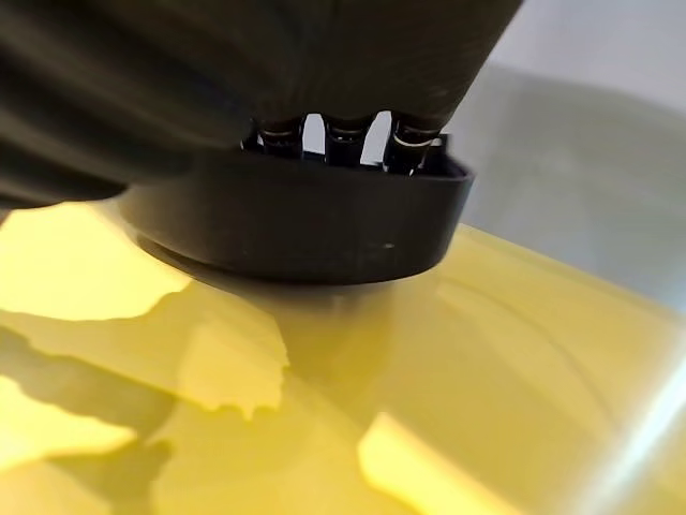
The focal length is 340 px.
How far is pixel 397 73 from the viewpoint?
7.7 centimetres

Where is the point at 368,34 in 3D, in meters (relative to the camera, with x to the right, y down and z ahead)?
(0.008, -0.047, 0.067)

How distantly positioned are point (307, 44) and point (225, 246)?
0.070 metres

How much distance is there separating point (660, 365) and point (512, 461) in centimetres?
11.6

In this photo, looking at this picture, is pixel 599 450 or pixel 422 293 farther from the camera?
pixel 422 293

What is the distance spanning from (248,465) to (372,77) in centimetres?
10.1

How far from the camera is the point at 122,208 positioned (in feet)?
0.403

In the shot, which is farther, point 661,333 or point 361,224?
point 661,333

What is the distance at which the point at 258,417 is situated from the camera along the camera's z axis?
3.94 inches

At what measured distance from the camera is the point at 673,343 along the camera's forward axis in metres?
0.179

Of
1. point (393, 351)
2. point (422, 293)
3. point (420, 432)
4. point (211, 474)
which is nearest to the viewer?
point (211, 474)

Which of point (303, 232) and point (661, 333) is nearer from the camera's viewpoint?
point (303, 232)

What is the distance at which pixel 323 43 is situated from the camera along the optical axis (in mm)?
68

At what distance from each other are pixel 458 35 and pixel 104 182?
3.03 inches

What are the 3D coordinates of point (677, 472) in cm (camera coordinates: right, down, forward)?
(12.5, 7.0, 11.6)

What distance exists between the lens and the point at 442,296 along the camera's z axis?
0.171 meters

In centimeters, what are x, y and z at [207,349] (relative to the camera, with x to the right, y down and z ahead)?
(-4.0, 2.5, 11.4)

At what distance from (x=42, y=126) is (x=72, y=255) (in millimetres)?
99

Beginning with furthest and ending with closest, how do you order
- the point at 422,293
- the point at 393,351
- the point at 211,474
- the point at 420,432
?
1. the point at 422,293
2. the point at 393,351
3. the point at 420,432
4. the point at 211,474

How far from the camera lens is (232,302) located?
13.3 centimetres

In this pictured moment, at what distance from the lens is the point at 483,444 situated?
4.33 inches

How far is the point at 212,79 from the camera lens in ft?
0.184

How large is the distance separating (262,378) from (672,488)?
148 millimetres
